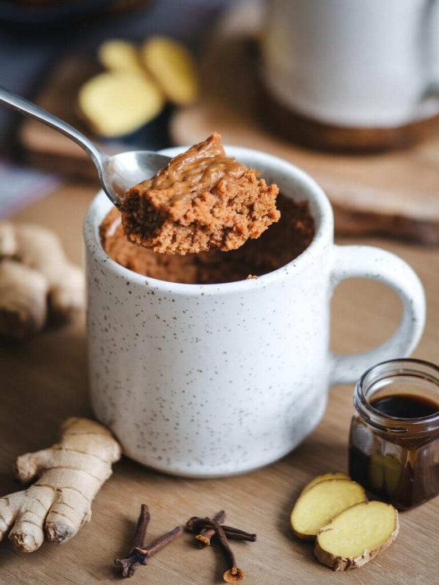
Prompt: Does the mug rim @ (x=234, y=285) sit beyond the 200 mm mark from the camera? (Y/N)
Response: Y

Prompt: What's the camera depth reading for the sliced ginger piece @ (x=119, y=102)? A rough figure will do.
Response: 592 mm

Prompt: Need depth of the white speckled mug @ (x=229, y=345) from the camera. A rough figure will do.
Response: 403 mm

Prompt: What's the range from the camera to the peeled ginger slice @ (x=357, y=535)? A rough figure will do.
Response: 406 mm

